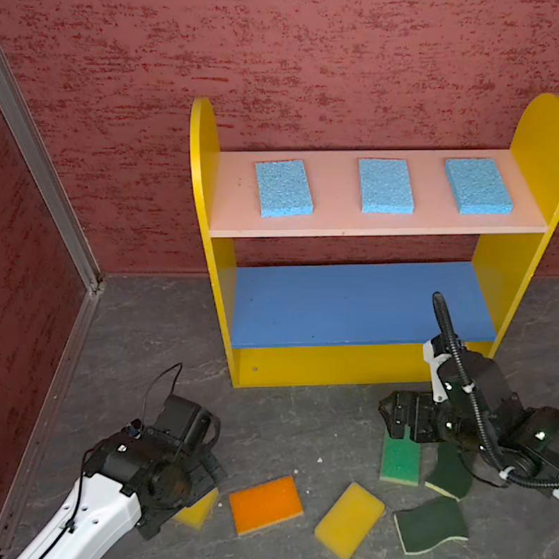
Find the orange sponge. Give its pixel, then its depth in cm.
(255, 508), 87.5 cm
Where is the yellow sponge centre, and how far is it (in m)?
(345, 529), 0.855 m
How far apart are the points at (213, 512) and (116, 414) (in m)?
0.290
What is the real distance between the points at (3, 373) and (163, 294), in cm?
38.3
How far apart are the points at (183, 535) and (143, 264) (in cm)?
67.1
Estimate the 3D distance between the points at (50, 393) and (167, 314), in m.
0.295
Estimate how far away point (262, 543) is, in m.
0.852
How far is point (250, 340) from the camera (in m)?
0.933
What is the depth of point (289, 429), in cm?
98.9
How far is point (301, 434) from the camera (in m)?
0.983
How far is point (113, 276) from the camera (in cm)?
125.3
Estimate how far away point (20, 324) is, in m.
0.990
